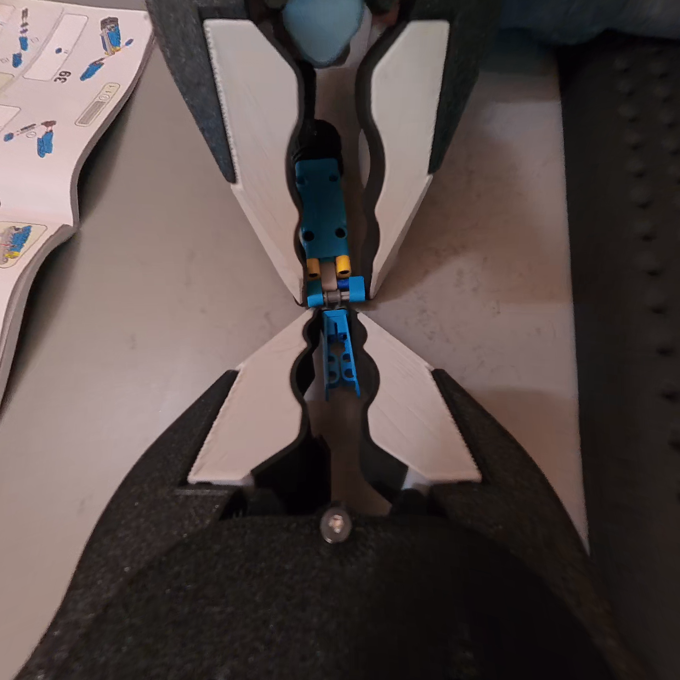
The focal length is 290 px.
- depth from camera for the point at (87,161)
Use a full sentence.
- The z-distance from the camera to the point at (87,161) is 179 mm.
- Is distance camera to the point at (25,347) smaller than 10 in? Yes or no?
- Yes.
